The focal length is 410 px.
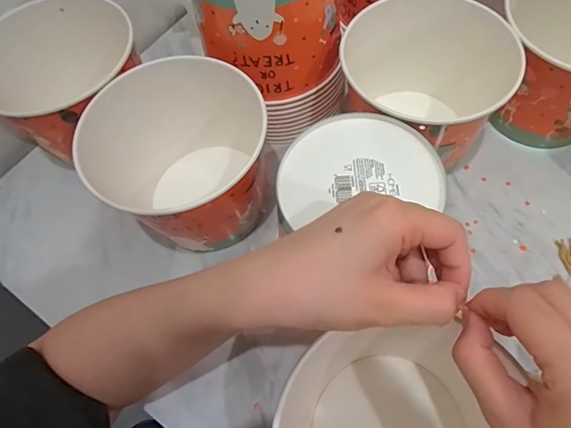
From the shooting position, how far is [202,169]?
512 mm

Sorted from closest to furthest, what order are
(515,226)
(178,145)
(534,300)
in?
(534,300) → (515,226) → (178,145)

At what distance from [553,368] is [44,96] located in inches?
22.32

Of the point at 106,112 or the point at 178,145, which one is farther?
the point at 178,145

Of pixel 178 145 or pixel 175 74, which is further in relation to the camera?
pixel 178 145

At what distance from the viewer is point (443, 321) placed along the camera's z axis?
219 millimetres

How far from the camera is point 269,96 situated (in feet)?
1.40

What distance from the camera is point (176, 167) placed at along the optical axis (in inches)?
19.32

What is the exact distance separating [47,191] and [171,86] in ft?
0.67

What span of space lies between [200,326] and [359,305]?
0.314ft

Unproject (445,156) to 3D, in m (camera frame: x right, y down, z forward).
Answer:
(0.163, -0.058, 0.404)

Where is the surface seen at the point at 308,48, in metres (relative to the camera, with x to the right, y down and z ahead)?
(0.023, -0.161, 0.392)

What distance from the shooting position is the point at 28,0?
0.45 metres

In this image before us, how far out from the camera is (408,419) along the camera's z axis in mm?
356

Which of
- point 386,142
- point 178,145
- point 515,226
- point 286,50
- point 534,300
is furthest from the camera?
point 178,145

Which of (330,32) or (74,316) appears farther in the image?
(330,32)

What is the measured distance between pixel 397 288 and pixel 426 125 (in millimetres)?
183

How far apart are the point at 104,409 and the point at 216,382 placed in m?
0.10

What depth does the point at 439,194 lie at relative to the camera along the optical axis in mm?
310

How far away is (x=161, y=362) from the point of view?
290 mm

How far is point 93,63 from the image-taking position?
537 millimetres

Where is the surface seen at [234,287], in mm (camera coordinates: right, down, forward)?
(-28, 41, 236)

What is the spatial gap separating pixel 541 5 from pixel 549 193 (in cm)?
20.4
